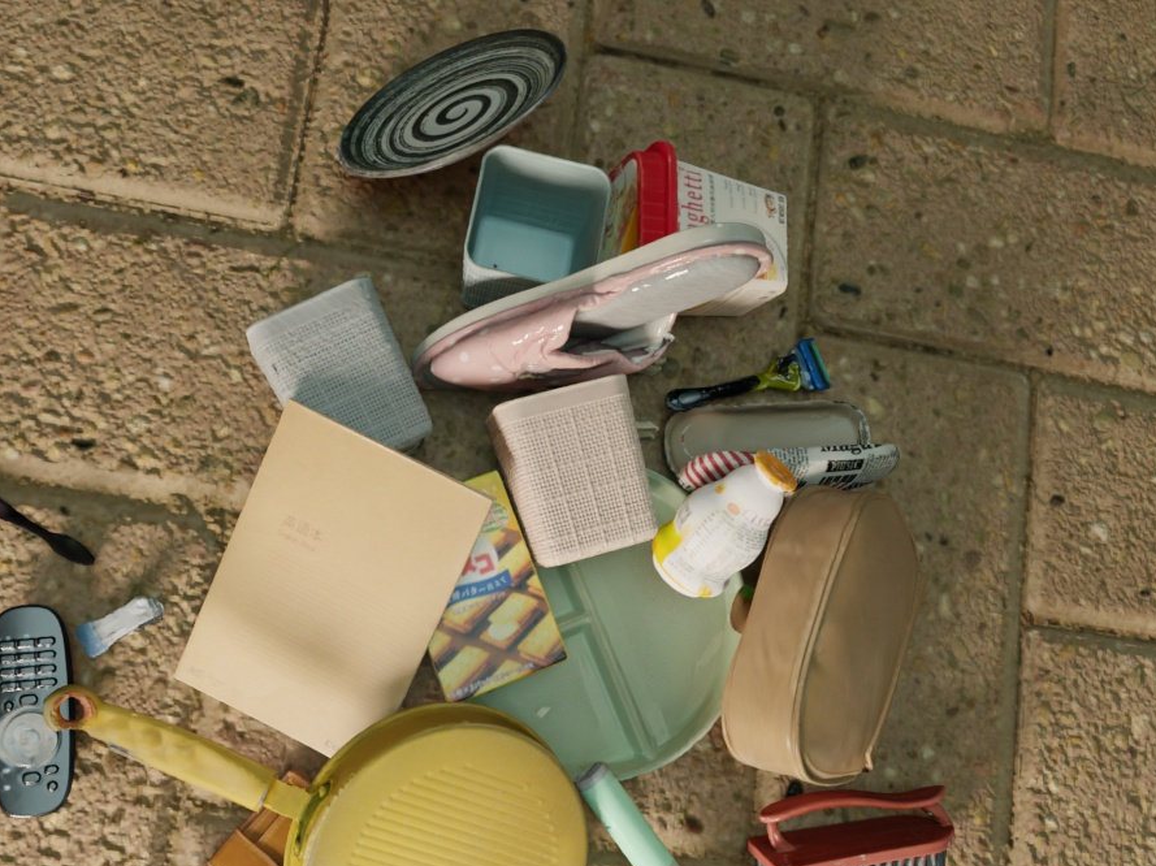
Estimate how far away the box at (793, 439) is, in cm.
86.9
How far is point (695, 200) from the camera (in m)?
0.82
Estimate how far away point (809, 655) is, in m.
0.79
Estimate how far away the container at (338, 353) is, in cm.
81.9
